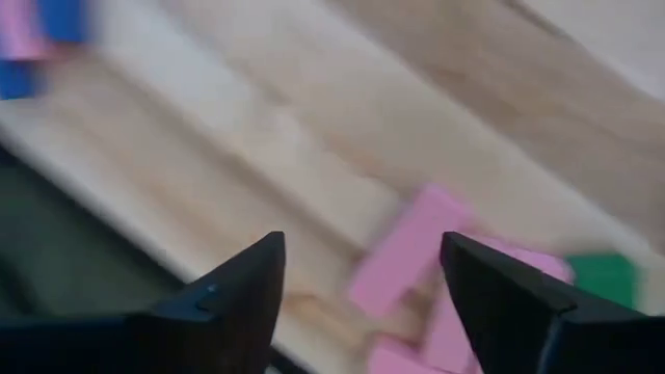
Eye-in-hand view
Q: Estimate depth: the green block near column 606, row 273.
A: About 6.0 inches from the camera.
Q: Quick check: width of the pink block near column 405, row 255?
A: Close to 1.1 inches.
